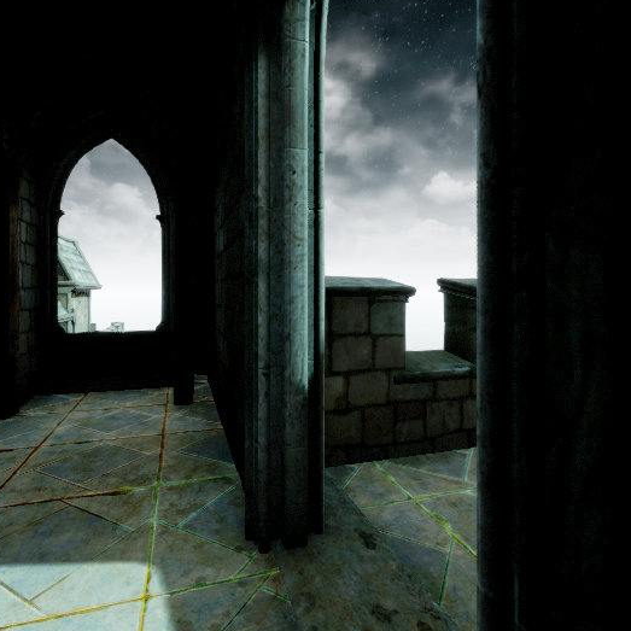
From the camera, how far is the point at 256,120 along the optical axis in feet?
7.61

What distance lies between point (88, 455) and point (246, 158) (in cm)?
322

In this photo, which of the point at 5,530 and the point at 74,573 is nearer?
the point at 74,573

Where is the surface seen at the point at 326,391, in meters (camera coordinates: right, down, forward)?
(0.09, 0.68, 3.52)

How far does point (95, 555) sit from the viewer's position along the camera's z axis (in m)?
2.33

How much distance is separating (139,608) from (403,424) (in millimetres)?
2558

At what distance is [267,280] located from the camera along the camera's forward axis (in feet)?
7.56

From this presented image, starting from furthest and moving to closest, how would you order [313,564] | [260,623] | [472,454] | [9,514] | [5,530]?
1. [472,454]
2. [9,514]
3. [5,530]
4. [313,564]
5. [260,623]

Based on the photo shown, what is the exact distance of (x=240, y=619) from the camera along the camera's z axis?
1.93 meters

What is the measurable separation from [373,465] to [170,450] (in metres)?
1.98

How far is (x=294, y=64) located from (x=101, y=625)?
3095 mm

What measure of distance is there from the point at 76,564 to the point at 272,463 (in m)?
1.25

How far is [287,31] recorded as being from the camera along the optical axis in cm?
217

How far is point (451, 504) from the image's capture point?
3.01 meters

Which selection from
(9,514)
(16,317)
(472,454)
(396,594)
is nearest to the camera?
(396,594)

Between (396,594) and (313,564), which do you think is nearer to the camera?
(396,594)

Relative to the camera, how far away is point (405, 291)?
370cm

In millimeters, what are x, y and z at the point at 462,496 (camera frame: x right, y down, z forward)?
(1126, 1386, 3133)

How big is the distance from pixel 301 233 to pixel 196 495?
2.20 meters

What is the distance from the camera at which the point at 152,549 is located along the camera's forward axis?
240cm

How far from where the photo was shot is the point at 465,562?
2.39 meters

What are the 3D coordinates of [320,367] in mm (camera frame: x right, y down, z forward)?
(26, 321, 2451)

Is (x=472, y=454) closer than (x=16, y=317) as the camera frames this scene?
Yes
